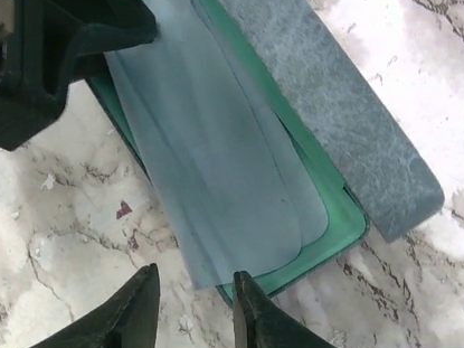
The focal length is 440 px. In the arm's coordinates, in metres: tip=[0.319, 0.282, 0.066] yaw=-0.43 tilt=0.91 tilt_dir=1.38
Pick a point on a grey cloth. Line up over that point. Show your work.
Grey cloth: pixel (242, 200)
Where the gripper would land: (229, 267)
Offset right in the picture ≈ 0.006 m
Offset up in the picture ≈ 0.028 m
Picture right, in the arm's axes = (cos(yaw), sin(yaw)) = (cos(-0.43), sin(-0.43)) = (0.909, -0.417)
Picture up, in the arm's axes = (-sin(yaw), cos(yaw)) = (0.417, 0.909)
Move = offset right × picture right + offset up × picture up = 0.006 × (0.909, -0.417) + 0.028 × (0.417, 0.909) = (0.017, 0.023) m
Target = tip + move = (0.319, 0.282) + (0.017, 0.023) = (0.336, 0.305) m
Length of the move = √(0.017² + 0.023²) = 0.029 m
Lined up before the move (within 0.02 m)? 0.029 ≥ 0.02, so no
